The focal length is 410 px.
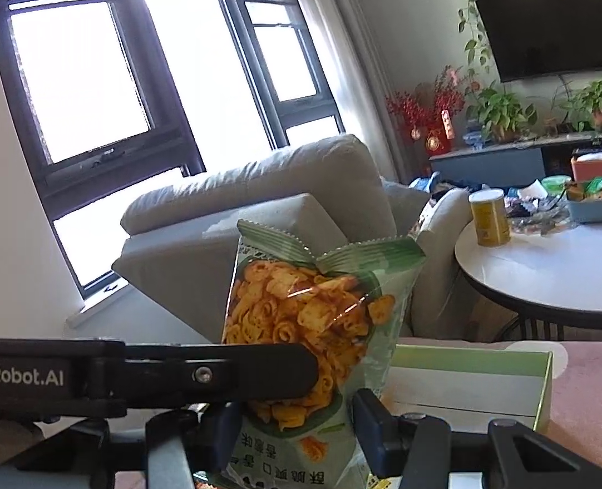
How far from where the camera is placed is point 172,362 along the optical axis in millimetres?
92

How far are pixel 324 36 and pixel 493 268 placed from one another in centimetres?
179.7

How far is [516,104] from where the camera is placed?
186.7 cm

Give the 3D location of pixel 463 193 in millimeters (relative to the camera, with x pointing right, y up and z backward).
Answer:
(426, 143, -1027)

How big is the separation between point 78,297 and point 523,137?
7.047ft

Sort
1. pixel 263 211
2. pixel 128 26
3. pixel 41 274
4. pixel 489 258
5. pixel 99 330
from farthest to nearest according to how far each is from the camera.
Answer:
pixel 128 26
pixel 99 330
pixel 41 274
pixel 489 258
pixel 263 211

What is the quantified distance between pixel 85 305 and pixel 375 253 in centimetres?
111.8

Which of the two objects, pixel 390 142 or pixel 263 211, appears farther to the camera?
pixel 390 142

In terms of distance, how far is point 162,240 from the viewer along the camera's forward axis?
0.72m

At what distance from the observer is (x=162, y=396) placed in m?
0.09

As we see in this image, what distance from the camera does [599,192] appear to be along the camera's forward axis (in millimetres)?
773

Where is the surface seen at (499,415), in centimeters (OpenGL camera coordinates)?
(16.3, -13.4, -28.7)

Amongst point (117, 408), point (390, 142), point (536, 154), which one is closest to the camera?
point (117, 408)

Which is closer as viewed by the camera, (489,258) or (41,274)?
(489,258)

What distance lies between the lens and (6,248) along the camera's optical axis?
871mm

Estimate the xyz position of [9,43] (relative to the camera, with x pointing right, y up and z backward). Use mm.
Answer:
(-874, 653, -918)

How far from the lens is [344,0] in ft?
6.96

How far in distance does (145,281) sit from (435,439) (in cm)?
82.6

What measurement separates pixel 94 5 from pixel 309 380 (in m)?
1.64

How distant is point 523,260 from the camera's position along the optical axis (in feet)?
2.42

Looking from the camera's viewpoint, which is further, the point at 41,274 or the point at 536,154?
the point at 536,154

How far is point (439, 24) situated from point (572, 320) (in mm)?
2080

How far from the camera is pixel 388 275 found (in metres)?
0.12
